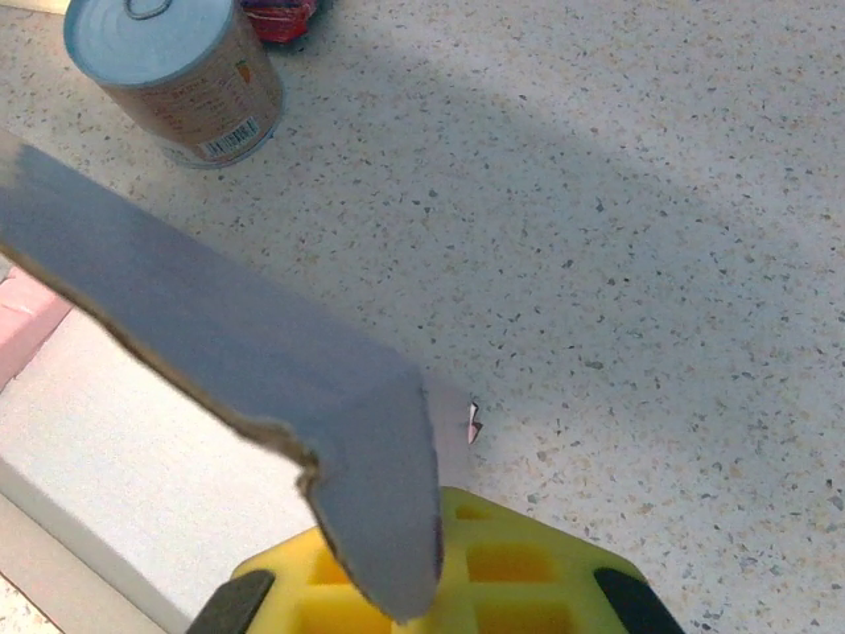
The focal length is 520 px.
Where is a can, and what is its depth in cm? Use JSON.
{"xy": [186, 66], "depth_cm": 20.8}
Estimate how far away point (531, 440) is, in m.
0.212
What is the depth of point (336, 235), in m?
0.247
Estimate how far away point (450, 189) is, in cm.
24.8
